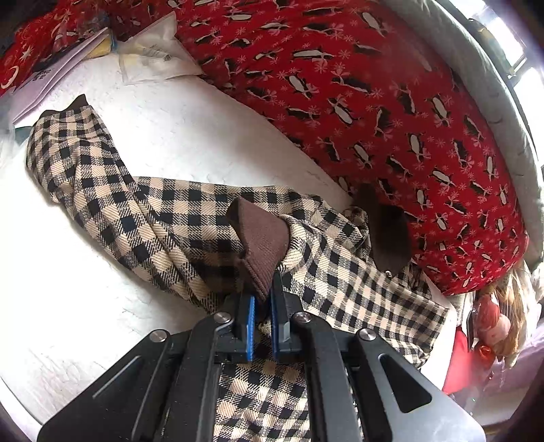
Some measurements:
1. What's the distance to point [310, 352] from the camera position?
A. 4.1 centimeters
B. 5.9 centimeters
B
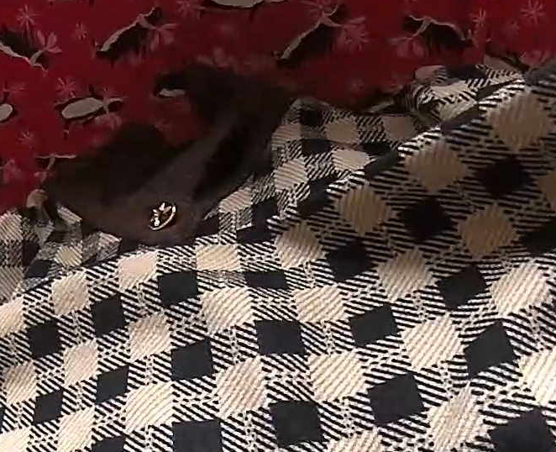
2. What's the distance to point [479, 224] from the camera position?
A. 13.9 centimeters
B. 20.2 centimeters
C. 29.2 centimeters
A
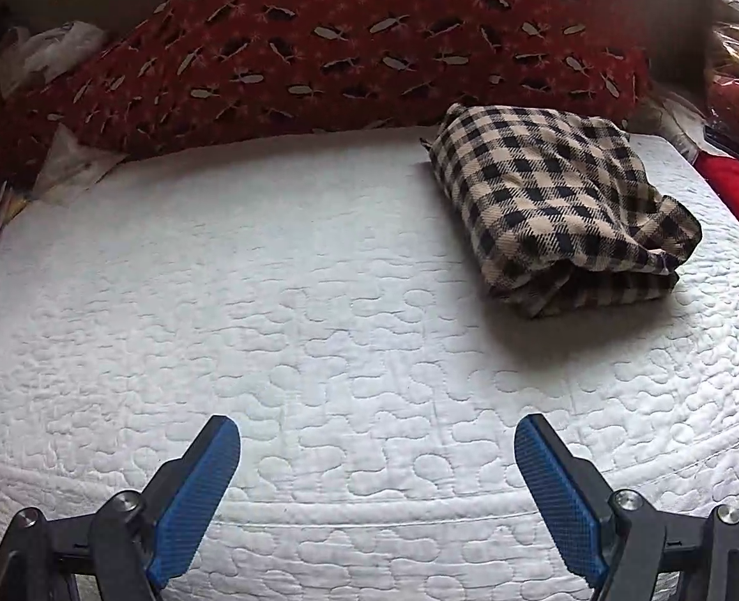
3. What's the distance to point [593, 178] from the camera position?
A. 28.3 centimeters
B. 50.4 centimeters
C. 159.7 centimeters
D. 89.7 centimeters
A
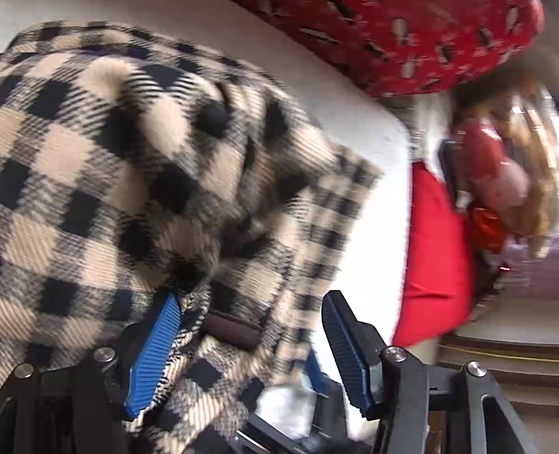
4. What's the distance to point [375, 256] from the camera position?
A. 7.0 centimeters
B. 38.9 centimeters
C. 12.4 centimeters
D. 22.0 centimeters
B
